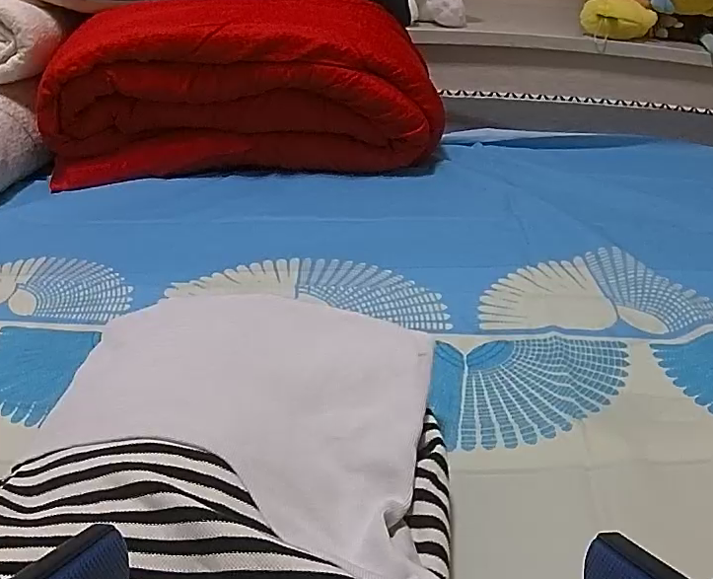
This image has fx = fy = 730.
[request] Say how far the spot at pixel (29, 542) is from the spot at pixel (677, 176). Give it in cm.
[reply] About 103.7 centimeters
[request] How far does the spot at pixel (594, 393) lie from the point of view of this shot? Give it in cm.
[reply] About 55.1 centimeters
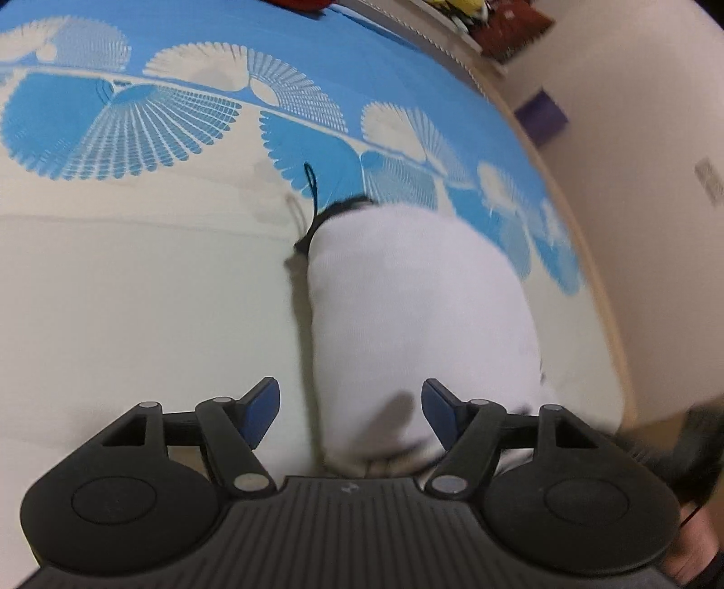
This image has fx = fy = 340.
[request] Say how far the spot at pixel (483, 35) is from the spot at pixel (383, 145). Give it in cm.
[reply] About 130.0 centimeters
[request] How far does the spot at pixel (616, 399) lie from the point of view of this shot? Give it in cm.
[reply] About 69.9 centimeters
